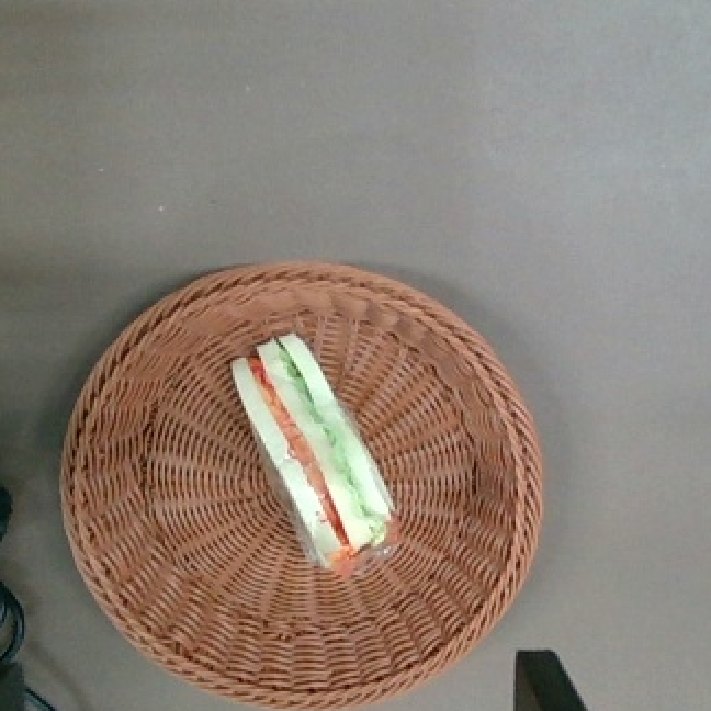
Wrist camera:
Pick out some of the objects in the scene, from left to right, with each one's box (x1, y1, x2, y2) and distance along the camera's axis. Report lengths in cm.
brown wicker basket: [61, 263, 542, 711]; 56.9 cm
wrapped sandwich: [233, 334, 393, 573]; 46.3 cm

